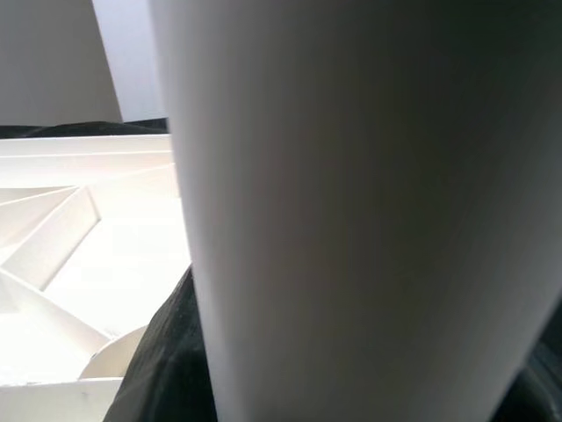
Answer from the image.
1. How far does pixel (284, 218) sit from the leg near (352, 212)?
0.5 in.
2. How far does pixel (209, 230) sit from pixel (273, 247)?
0.6 in.
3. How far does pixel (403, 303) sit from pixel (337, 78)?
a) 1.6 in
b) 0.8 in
a
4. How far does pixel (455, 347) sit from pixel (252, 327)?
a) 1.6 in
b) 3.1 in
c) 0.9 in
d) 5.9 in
a
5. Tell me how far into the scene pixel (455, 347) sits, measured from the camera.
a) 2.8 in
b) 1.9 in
a
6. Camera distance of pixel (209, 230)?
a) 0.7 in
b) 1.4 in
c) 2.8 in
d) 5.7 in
c
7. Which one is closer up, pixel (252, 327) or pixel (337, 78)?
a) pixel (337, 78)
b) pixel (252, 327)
a
